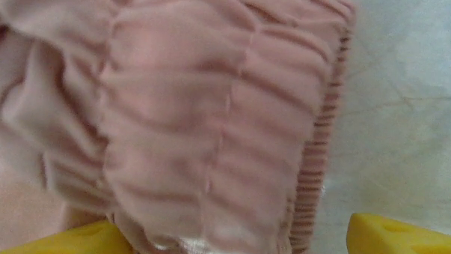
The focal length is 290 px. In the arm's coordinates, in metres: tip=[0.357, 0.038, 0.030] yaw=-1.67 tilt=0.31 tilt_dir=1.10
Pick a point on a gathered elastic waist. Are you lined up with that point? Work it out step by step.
Gathered elastic waist: at (225, 127)
Going straight down, the gripper lands at: (240, 230)
Gap right in the image ≈ 0.002 m
Gap up in the image ≈ 0.042 m
Image right, in the arm's axes = (cos(yaw), sin(yaw)) = (cos(-1.67), sin(-1.67)) = (-0.099, -0.995)
Image up, in the arm's axes = (-sin(yaw), cos(yaw)) = (0.995, -0.099)
Move = gap right × image right + gap up × image up = 0.002 × (-0.099, -0.995) + 0.042 × (0.995, -0.099) = (0.042, -0.006) m
New position = tip + move = (0.357, 0.038) + (0.042, -0.006) = (0.399, 0.032) m
Distance to move = √(0.042² + (-0.006)²) = 0.042 m
Lined up (within 0.02 m)? 0.042 ≥ 0.02, so no
